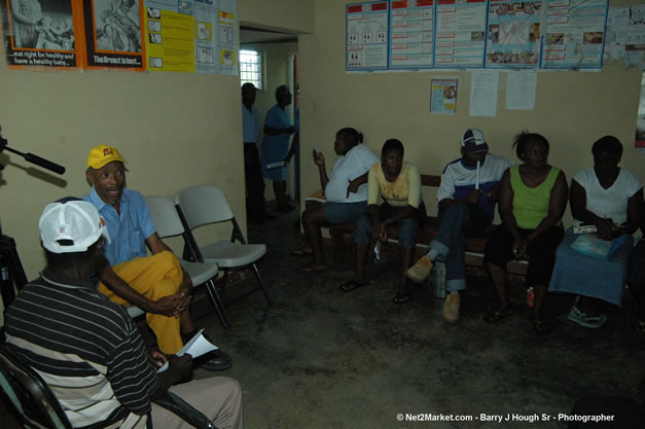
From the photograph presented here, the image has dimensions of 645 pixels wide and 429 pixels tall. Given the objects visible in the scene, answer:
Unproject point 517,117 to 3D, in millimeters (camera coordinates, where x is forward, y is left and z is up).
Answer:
(4477, -1717, 850)

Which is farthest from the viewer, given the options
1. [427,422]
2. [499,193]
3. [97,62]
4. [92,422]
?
[499,193]

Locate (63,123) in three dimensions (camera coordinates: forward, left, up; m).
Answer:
(3.19, 1.62, 0.57)

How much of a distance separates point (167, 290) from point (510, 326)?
94.8 inches

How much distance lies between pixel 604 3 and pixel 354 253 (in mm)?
3072

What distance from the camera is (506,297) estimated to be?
151 inches

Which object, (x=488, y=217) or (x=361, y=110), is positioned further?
(x=361, y=110)

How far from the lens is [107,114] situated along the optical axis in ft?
11.3

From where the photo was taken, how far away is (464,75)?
464 cm

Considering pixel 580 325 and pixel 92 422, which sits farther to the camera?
pixel 580 325

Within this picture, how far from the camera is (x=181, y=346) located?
288cm

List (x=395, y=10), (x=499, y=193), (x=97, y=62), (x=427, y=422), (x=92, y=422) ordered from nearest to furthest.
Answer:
(x=92, y=422)
(x=427, y=422)
(x=97, y=62)
(x=499, y=193)
(x=395, y=10)

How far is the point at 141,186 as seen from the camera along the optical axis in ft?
12.3

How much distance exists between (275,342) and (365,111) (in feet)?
8.83

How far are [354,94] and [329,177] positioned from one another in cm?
98

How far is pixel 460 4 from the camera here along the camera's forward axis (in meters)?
4.53

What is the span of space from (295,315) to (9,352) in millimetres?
2507

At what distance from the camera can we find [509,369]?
3102mm

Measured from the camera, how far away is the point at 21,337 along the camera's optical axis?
1495 millimetres

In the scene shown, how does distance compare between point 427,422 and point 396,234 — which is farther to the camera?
point 396,234

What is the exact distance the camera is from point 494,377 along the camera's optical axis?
302 cm

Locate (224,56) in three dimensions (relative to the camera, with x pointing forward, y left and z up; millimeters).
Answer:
(4234, 812, 1316)

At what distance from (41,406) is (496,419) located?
2141 millimetres
